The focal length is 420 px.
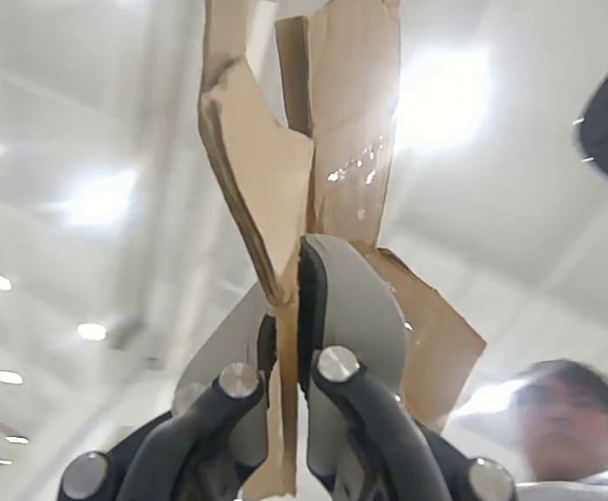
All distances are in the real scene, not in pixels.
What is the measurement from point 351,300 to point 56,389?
660.5 centimetres

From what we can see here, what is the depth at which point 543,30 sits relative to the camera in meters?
2.475

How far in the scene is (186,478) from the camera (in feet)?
0.221

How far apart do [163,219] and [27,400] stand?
3.860m

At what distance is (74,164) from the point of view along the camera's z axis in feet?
12.289

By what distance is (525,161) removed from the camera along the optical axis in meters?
2.854

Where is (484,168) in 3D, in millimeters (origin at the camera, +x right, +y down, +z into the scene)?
(1265, -569, 2976)

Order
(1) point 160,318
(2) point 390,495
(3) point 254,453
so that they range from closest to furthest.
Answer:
(2) point 390,495 < (3) point 254,453 < (1) point 160,318

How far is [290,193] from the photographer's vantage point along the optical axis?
9.6cm

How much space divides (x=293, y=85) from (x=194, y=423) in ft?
0.298

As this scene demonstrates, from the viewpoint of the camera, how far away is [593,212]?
2854 mm

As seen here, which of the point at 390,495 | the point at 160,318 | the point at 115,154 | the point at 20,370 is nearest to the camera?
the point at 390,495

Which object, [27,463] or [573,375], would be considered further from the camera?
[27,463]

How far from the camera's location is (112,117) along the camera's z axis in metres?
3.416

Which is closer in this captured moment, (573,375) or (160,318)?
(573,375)

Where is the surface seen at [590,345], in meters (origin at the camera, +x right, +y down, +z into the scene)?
(2.261, 0.746, 3.338)

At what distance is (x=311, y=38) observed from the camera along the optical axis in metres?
0.112

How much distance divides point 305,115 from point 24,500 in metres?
6.268

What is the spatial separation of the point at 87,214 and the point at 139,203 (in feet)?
2.200

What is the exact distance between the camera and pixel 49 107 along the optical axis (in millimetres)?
3503

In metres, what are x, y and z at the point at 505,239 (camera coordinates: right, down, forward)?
(1.515, -0.080, 3.181)

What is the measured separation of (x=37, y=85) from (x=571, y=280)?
455.6 centimetres
